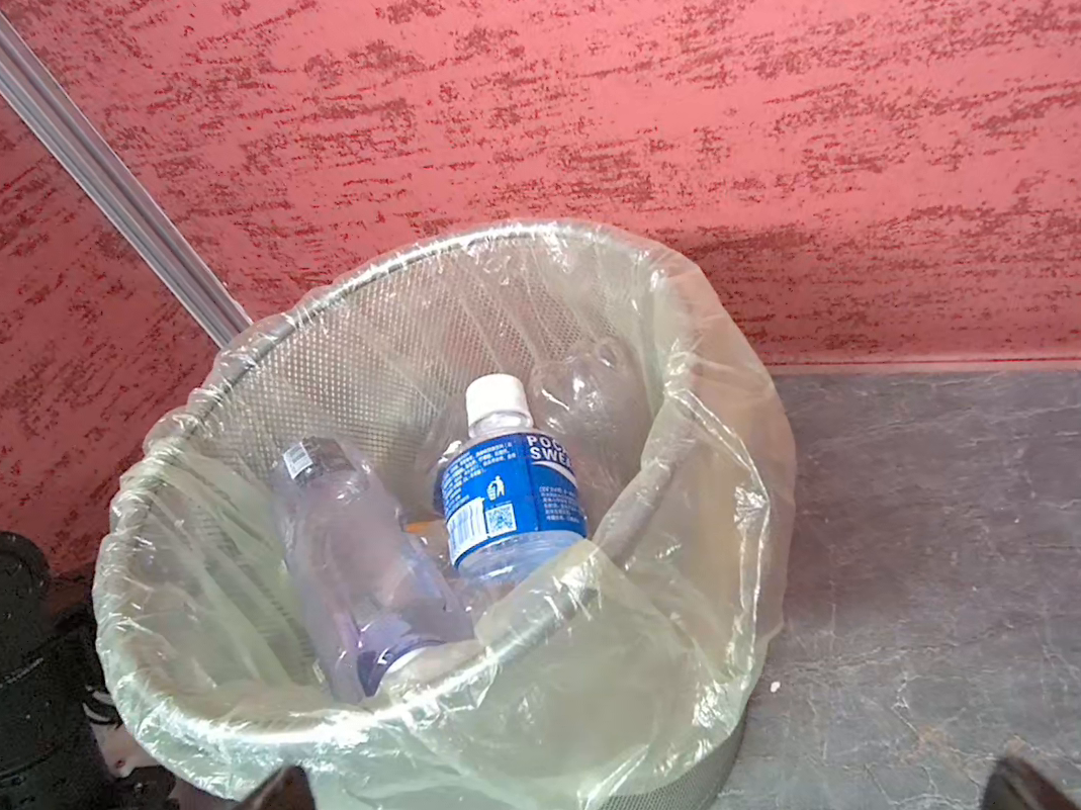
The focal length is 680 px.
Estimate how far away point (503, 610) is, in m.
0.210
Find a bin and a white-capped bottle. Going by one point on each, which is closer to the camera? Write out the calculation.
Bin: pixel (565, 750), depth ≈ 21.8 cm
White-capped bottle: pixel (512, 506), depth ≈ 29.7 cm
Comparison: 21.8 < 29.7
Closer to the camera: bin
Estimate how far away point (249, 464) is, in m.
0.356
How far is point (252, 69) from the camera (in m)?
0.585
